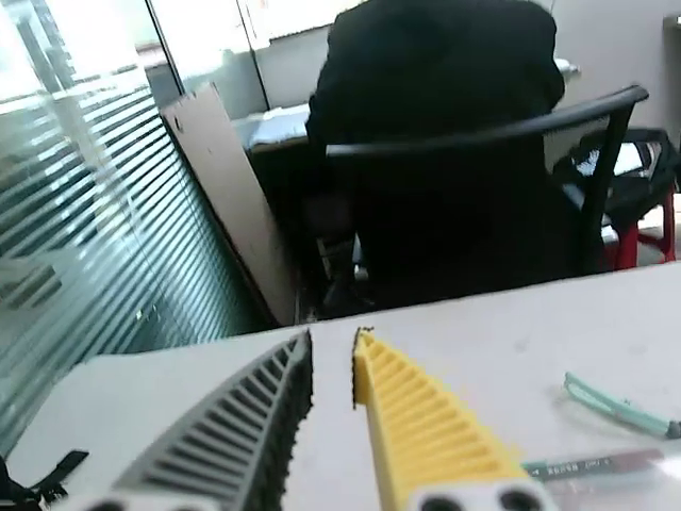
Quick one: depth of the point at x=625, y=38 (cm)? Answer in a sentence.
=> From where the picture was taken, the point at x=625, y=38 is about 202.4 cm away.
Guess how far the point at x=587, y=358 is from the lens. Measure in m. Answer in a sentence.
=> In this image, the depth of the point at x=587, y=358 is roughly 0.480 m.
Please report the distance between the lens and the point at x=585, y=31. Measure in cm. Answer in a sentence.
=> Looking through the camera, the point at x=585, y=31 is about 202.5 cm away.
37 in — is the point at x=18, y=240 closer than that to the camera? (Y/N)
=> Y
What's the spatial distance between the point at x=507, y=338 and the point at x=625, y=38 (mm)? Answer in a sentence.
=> The distance separating the point at x=507, y=338 and the point at x=625, y=38 is roughly 2062 mm.
